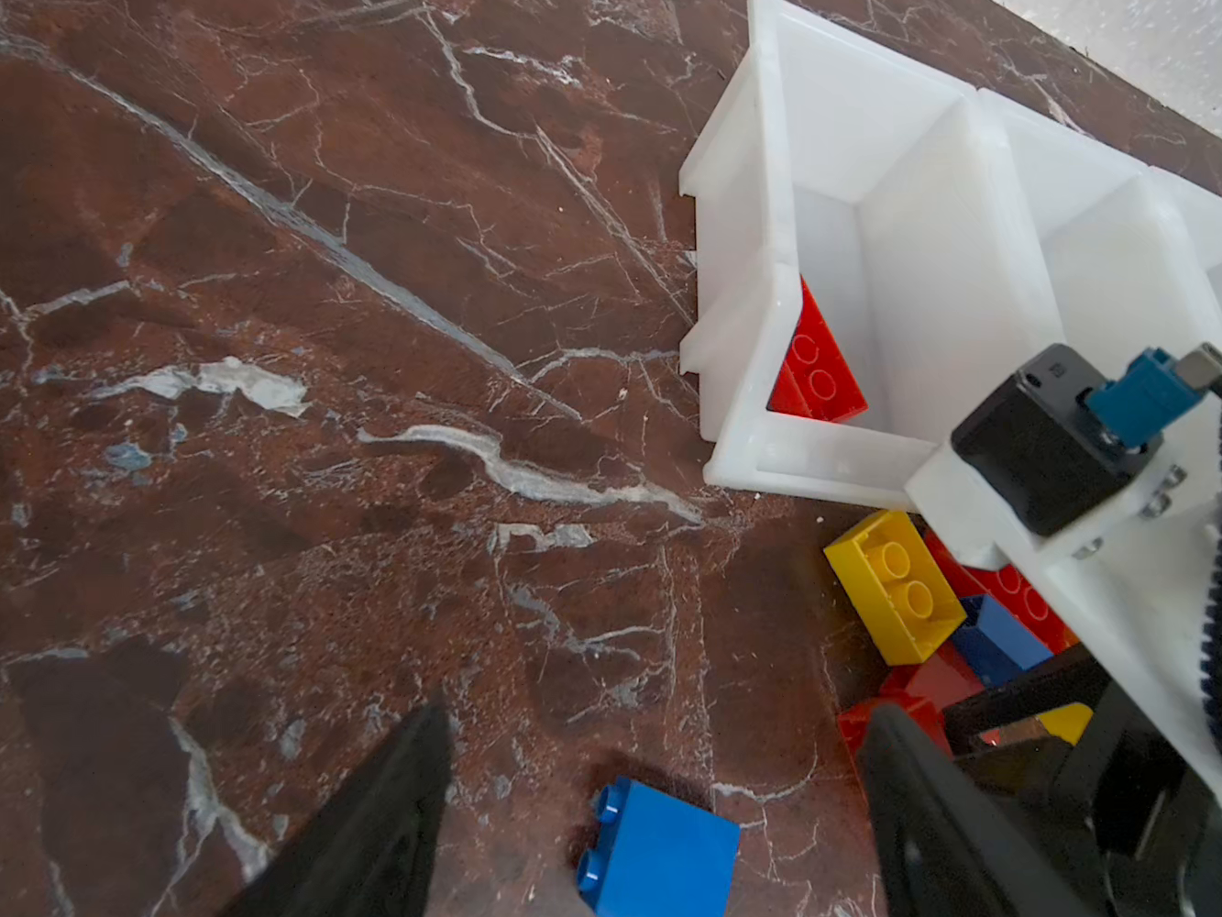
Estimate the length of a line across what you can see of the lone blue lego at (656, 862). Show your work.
Real span ~ 4.3 cm
Edges: (593, 845), (731, 883)
Span in pixels = sqrt((731 - 593)**2 + (883 - 845)**2) = 143 px
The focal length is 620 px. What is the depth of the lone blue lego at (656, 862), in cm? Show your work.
Depth = focal length * real span / span in pixels = 620 * 4.3 / 143 = 18.6 cm
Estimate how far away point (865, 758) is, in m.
0.10
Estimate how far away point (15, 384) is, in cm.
17.7
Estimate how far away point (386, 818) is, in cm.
7.4
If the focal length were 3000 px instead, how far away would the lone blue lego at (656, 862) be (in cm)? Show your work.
Depth = focal length * real span / span in pixels = 3000 * 4.3 / 143 = 90.2 cm
